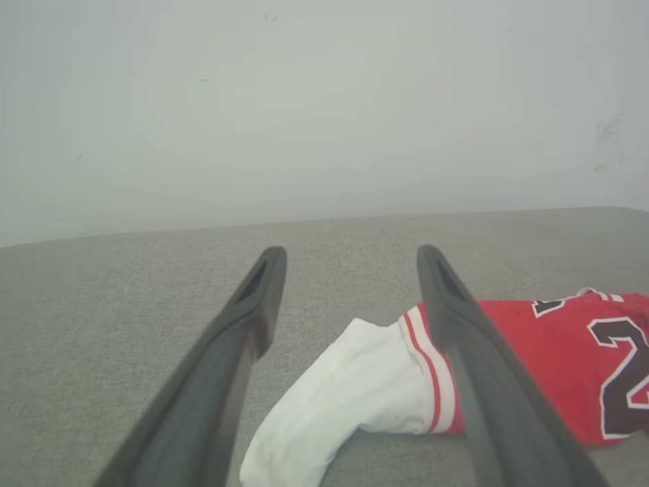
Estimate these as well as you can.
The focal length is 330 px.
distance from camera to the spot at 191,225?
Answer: around 63.4 cm
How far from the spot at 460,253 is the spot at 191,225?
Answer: around 48.0 cm
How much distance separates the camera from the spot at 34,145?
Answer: around 54.0 cm
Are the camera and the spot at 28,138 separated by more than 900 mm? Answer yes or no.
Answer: no
